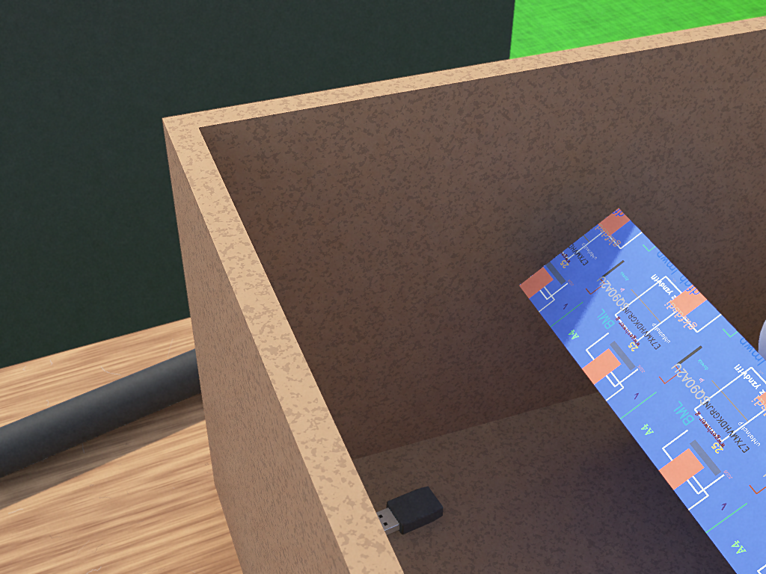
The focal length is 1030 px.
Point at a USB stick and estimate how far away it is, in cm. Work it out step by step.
Position in the image: (411, 511)
Endpoints: (403, 495), (417, 528)
Apparent size = sqrt((417 - 403)**2 + (528 - 495)**2) = 36 px
Real size ~ 1.8 cm
Distance from the camera = focal length * real size / apparent size = 1030 * 1.8 / 36 = 51.5 cm
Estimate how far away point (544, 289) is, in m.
0.45
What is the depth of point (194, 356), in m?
0.58
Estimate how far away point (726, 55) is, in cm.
47.4
